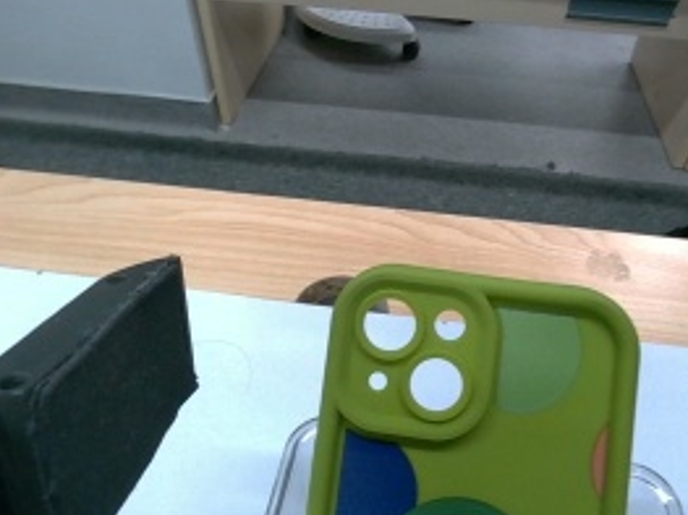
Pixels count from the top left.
Q: Along the viewing direction, how far away is the green phone case at (472, 435)? [cm] Round it.
A: 14
Q: Given the spot at (69, 27) and the spot at (132, 406), return the one closer to the camera.
A: spot at (132, 406)
Q: Compute the norm of the vector from the spot at (511, 511) to the green phone case at (472, 435). [cm] Round it.
A: 2
Q: Find the distance between the spot at (511, 511) and the camera. [cm] Round it.
A: 14
Q: Say whether the spot at (40, 385) sits closer to the lens than the spot at (202, 24) does. (Y/N)
A: Y
Q: From the camera, how far is the spot at (121, 158)? [cm] Round it.
A: 145
Q: In this picture, how far from the camera is the spot at (655, 286)? [cm] Round it.
A: 30
Q: Taking depth into account, what's the distance between the spot at (132, 406) and the spot at (40, 385)? [cm] Round it.
A: 2
